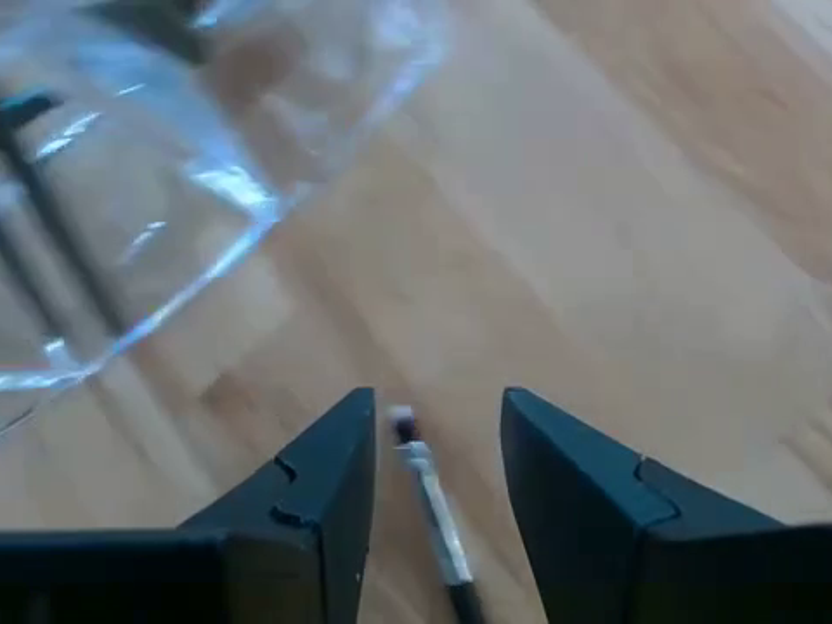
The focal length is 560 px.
How far must the arm move sideways so the gripper is aligned with the brush seen at 415,451? Reply in plain English.
=> Compared with the fingertips, the brush seen at 415,451 sits off to the side by 6 millimetres to the left.
How much more forward travel do the fingers need to be level with the brush seen at 415,451? Reply in plain English.
=> Depth-wise, along the approach, the brush seen at 415,451 lies in front of the fingers by 12 millimetres.
